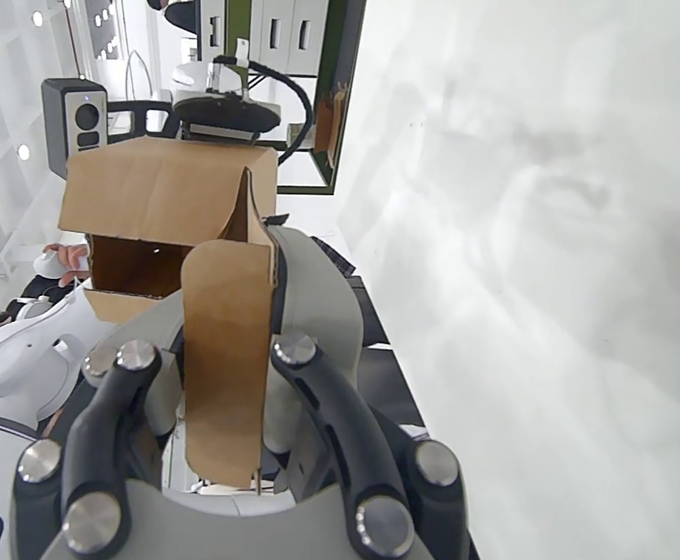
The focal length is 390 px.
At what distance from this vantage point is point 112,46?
504.2cm

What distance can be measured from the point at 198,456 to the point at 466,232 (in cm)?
30.8

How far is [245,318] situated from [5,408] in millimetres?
540

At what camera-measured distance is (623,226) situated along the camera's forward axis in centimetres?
22.9

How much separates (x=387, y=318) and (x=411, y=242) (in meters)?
0.124

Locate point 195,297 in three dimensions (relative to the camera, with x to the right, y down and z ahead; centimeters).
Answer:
(-3.7, 0.4, 9.5)

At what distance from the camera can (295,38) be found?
1.547m

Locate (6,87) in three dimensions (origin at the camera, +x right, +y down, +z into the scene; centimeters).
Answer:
(-435.9, -254.3, 408.1)

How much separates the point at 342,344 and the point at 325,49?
1263mm

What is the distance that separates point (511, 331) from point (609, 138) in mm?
148

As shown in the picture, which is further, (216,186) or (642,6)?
(642,6)

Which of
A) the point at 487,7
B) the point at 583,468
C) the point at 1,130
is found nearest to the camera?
the point at 583,468

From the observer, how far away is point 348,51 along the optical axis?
1.053 m

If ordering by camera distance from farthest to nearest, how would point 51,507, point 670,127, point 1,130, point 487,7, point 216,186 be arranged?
point 1,130 > point 487,7 > point 670,127 > point 216,186 > point 51,507

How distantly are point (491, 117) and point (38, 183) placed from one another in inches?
253.78

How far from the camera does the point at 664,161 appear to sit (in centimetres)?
20.4

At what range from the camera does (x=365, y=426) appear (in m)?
0.076

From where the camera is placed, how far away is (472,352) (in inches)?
14.44

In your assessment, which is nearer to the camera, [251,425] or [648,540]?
[251,425]

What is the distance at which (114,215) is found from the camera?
0.512 ft

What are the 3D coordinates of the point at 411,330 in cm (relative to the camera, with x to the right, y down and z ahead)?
(7.9, 5.5, 47.4)

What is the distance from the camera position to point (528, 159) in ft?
0.934
